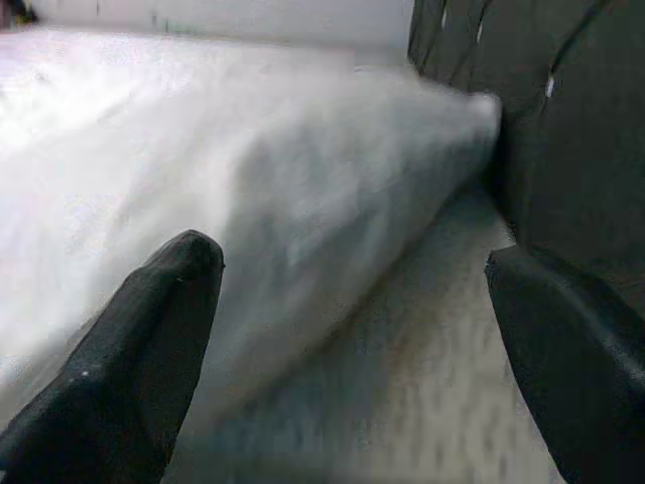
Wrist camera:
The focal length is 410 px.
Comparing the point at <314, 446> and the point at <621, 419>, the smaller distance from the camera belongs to the point at <621, 419>.
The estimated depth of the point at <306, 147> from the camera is 0.294 m.
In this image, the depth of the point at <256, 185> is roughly 0.244 m.
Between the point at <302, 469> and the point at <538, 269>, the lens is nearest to the point at <538, 269>.
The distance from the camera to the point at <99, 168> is 0.251 m.
